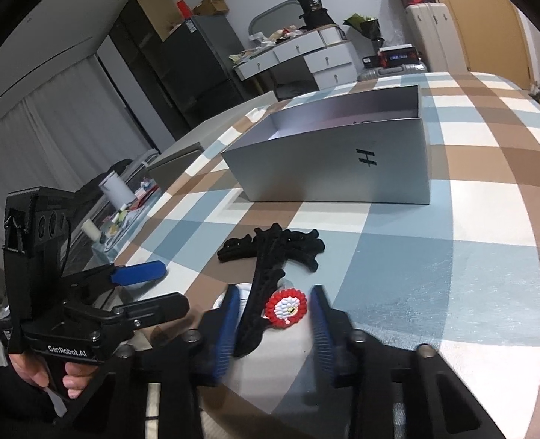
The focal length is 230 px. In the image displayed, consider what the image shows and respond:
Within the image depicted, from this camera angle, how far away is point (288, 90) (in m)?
1.84

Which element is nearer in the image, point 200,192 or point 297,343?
point 297,343

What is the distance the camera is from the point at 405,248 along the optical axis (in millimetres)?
121

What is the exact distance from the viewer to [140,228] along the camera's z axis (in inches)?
15.17

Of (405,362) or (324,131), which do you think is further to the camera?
(324,131)

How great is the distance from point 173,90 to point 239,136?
2.24 metres

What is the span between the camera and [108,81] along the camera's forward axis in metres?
2.24

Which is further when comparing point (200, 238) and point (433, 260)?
point (200, 238)

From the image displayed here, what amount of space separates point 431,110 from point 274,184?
0.802 feet

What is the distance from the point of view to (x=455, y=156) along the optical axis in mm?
153

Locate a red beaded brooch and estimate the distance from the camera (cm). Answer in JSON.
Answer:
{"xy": [286, 307], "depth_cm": 11.4}

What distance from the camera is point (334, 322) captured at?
0.09 meters

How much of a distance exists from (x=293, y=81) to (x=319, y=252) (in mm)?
2249

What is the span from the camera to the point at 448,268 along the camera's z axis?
0.318 feet

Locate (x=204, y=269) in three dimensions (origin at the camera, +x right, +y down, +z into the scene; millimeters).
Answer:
(-59, 44, 199)

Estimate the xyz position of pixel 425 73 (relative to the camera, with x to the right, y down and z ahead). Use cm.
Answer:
(37.0, -35.9, 38.3)

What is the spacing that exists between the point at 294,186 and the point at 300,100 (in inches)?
19.29

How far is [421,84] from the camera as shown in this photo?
1.094ft
